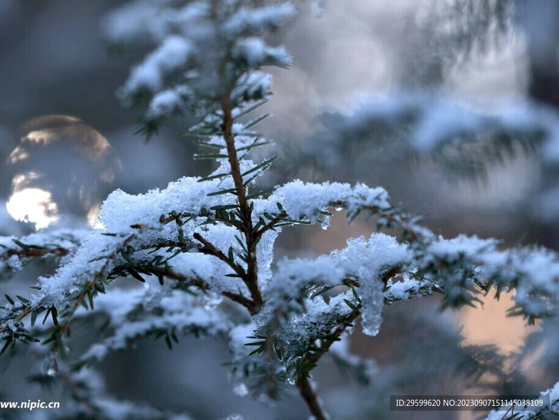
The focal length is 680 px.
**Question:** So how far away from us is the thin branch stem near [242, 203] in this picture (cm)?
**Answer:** 28.3

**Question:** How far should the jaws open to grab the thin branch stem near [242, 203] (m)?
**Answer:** 0.003

